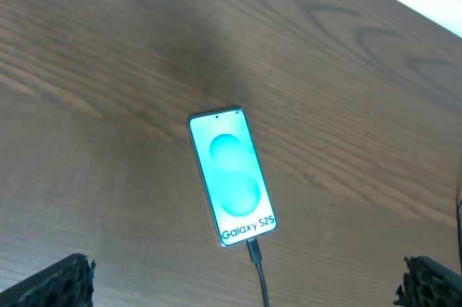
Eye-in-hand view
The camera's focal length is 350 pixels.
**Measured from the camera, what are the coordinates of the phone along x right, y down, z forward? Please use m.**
(-0.015, 0.033, 0.387)

